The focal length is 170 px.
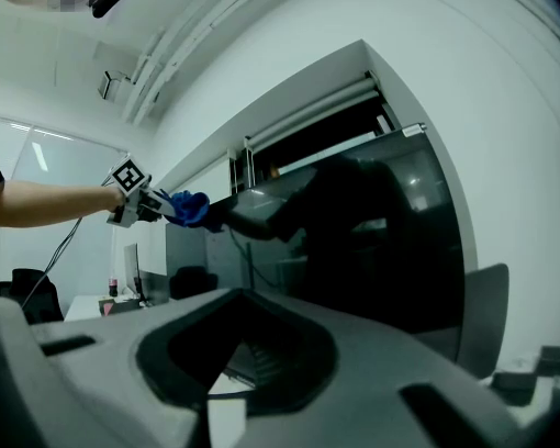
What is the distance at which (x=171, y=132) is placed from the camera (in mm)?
1189

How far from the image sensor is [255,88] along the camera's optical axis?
2.127 ft

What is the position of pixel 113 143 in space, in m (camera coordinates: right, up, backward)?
(-1.821, 0.894, -1.147)

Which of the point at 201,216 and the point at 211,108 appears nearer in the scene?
the point at 201,216

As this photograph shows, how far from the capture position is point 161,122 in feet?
4.906

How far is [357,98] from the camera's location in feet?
1.984

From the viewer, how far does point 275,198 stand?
24.2cm

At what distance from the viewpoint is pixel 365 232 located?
0.182 meters

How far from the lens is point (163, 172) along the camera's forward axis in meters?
1.112

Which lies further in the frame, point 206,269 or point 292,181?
point 206,269

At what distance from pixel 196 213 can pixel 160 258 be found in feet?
4.397

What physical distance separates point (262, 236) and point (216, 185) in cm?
82.4

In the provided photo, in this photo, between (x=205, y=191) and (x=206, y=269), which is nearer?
(x=206, y=269)

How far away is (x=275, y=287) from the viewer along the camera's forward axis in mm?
233

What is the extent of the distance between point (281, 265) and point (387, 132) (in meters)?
0.739

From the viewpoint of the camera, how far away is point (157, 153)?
4.327ft

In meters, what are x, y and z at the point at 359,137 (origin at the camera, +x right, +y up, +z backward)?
(0.408, 0.413, -0.747)

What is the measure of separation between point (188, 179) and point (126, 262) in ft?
2.873

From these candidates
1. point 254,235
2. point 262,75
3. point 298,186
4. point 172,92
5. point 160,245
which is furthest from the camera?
point 172,92

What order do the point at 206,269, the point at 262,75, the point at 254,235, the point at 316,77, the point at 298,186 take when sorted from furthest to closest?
the point at 262,75, the point at 316,77, the point at 206,269, the point at 254,235, the point at 298,186

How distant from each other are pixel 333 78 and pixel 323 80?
45 mm

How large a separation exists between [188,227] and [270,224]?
0.764 ft

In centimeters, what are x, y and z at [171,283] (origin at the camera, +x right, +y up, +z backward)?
(-29.6, -17.7, -39.4)
